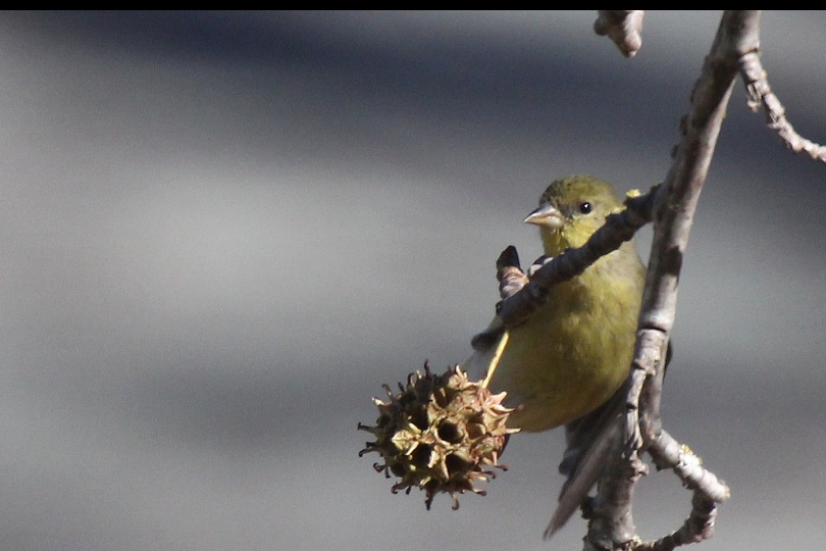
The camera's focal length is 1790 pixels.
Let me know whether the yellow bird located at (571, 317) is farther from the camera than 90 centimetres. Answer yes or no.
No.

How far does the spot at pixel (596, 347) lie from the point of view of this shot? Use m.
0.471 metres.

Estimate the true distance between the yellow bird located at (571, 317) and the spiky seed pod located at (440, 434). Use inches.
5.0 inches.

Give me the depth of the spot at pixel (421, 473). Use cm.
35.2 centimetres.

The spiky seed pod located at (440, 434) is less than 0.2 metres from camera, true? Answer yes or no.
No.

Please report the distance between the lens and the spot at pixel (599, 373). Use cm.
47.3 centimetres.

